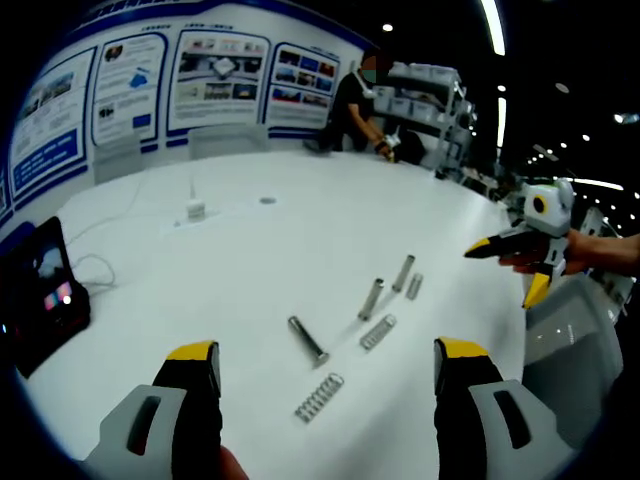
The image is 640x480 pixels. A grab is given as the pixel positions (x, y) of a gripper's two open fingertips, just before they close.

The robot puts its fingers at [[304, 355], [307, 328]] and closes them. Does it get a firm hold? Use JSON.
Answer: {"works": false, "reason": "slips"}

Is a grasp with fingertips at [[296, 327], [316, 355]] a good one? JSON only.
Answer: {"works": false, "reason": "too_narrow"}

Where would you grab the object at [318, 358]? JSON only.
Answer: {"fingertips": [[293, 349], [317, 333]]}

